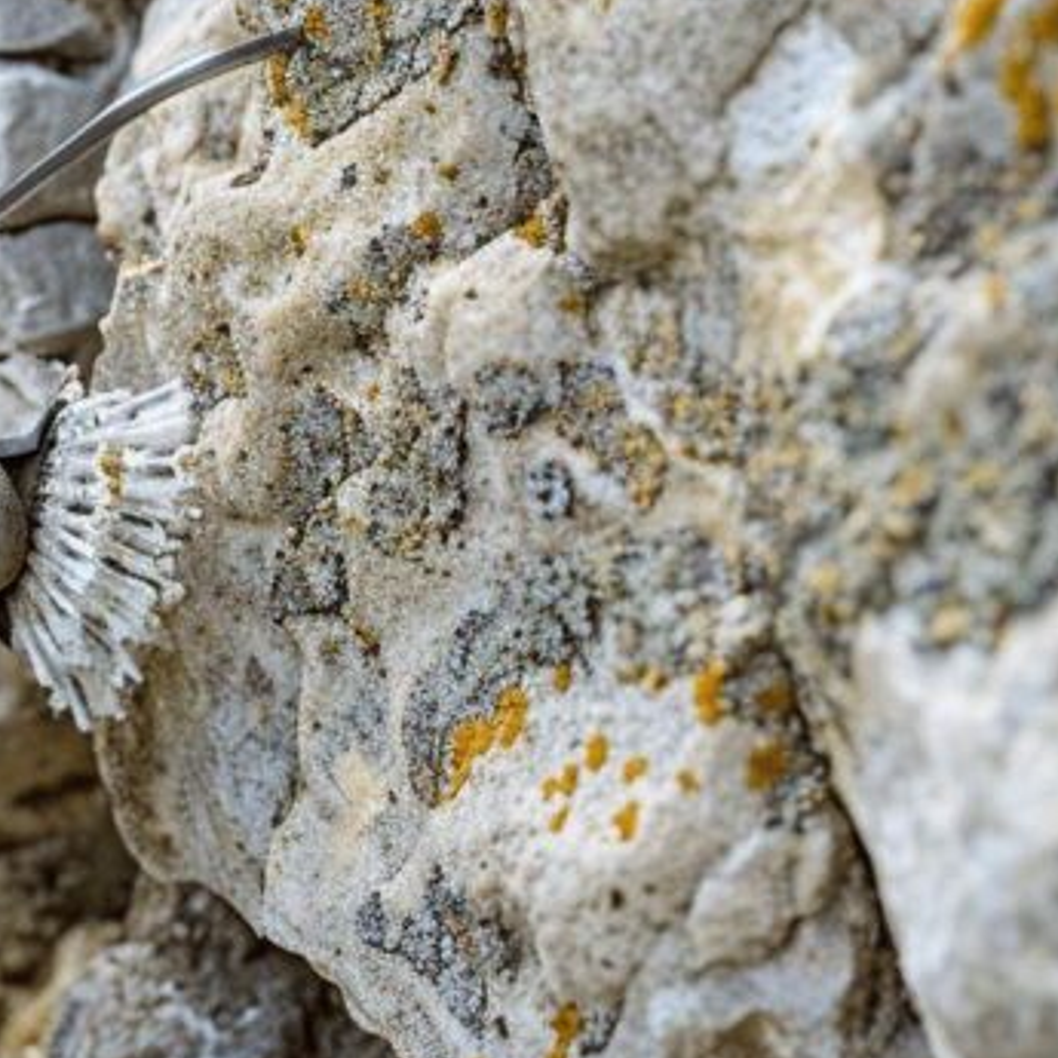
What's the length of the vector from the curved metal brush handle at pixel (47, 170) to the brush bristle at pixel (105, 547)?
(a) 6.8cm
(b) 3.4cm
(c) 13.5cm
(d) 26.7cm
a
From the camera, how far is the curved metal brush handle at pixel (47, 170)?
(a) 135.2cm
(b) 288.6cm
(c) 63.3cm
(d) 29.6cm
c
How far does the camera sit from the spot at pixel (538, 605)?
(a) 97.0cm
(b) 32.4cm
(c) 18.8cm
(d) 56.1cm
d
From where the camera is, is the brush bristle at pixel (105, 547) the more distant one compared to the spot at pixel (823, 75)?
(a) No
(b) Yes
b
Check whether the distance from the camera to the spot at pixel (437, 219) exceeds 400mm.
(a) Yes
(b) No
a
